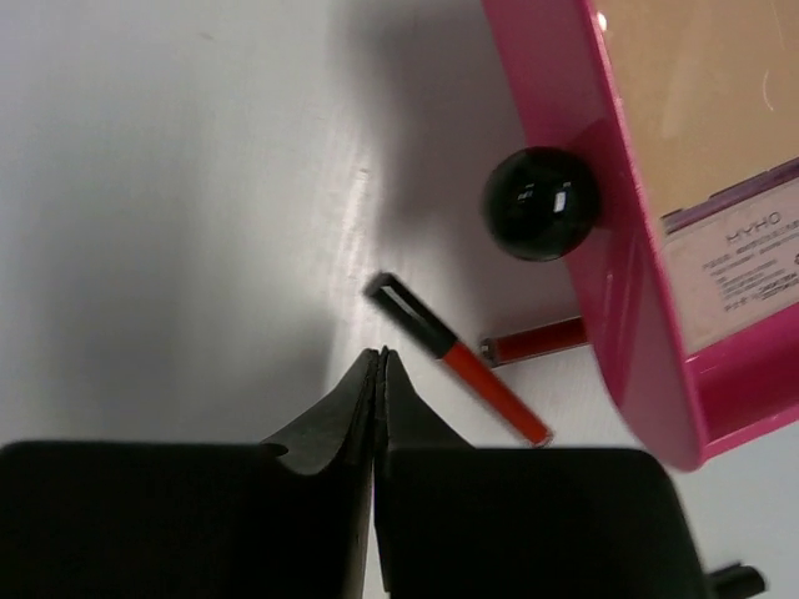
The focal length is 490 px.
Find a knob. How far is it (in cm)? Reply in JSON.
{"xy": [542, 206], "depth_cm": 11.9}
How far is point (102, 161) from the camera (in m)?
0.164
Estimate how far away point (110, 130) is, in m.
0.164
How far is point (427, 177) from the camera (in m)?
0.195
